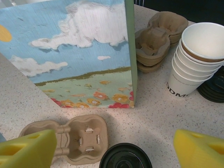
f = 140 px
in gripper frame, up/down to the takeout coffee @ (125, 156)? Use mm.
133 mm down
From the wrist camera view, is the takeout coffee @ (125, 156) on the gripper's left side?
no
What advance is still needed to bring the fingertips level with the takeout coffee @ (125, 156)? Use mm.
81 mm
